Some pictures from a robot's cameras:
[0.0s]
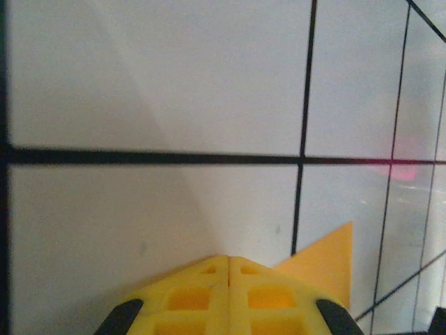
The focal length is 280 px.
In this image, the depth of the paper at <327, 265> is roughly 14.1cm.
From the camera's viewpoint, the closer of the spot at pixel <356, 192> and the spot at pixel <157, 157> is the spot at pixel <157, 157>.
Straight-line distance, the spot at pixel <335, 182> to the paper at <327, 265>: 4.3cm.
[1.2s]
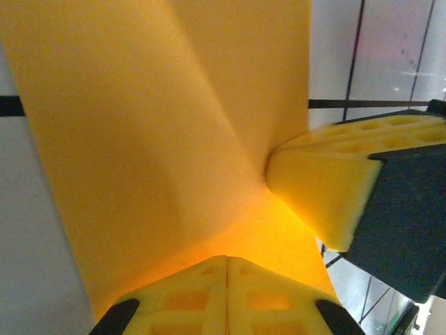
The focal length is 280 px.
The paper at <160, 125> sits 7.5cm from the camera.
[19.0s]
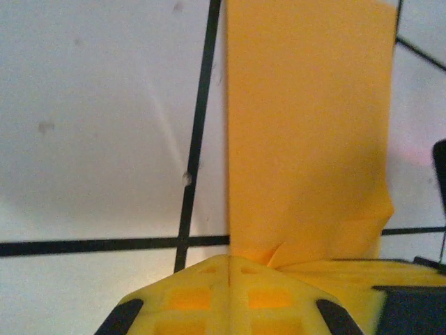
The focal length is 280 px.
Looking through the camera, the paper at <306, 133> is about 11.3cm away.
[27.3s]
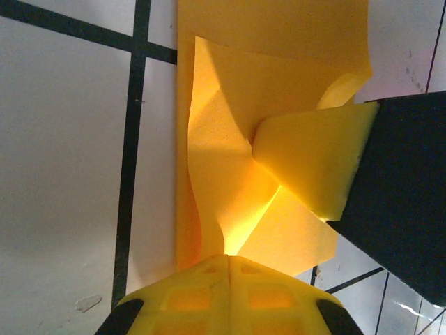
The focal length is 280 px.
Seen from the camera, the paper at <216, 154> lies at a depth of 9.0cm.
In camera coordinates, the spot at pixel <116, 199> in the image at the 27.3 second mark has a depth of 7.5cm.
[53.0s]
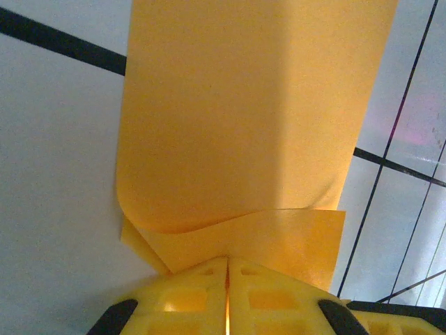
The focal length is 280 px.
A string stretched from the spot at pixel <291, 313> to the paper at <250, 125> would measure 5.1cm.
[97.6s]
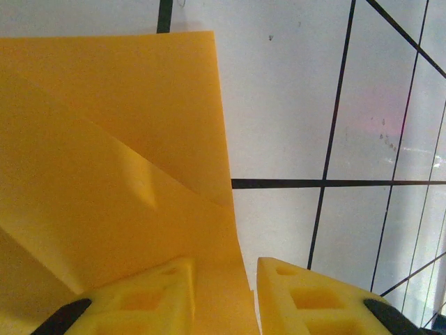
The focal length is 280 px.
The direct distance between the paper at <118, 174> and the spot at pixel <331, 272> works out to 15.1cm.
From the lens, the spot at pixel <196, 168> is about 9.0cm away.
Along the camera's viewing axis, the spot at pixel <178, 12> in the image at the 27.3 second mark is 7.6cm out.
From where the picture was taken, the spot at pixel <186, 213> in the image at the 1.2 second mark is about 8.9cm away.
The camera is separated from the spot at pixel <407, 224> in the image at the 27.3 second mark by 6.3cm.
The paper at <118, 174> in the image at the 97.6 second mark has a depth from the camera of 7.4cm.
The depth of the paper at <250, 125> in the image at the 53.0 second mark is 8.4cm.
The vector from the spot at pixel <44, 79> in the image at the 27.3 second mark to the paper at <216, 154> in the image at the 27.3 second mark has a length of 5.0cm.
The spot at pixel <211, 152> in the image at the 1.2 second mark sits 8.9cm from the camera.
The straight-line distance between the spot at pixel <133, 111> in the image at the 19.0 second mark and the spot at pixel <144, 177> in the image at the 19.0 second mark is 2.0cm.
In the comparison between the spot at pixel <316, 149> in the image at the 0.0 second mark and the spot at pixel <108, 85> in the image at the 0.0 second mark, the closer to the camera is the spot at pixel <108, 85> in the image at the 0.0 second mark.
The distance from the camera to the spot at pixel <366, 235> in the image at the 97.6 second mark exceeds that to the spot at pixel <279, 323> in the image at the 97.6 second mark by 13.3cm.
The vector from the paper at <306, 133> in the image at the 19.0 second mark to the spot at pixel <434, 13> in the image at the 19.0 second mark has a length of 11.5cm.
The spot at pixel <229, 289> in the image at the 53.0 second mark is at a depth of 7.1cm.
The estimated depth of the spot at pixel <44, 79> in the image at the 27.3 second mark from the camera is 6.1cm.
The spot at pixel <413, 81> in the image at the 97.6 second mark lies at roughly 20.5cm from the camera.
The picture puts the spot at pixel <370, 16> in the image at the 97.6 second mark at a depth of 15.0cm.
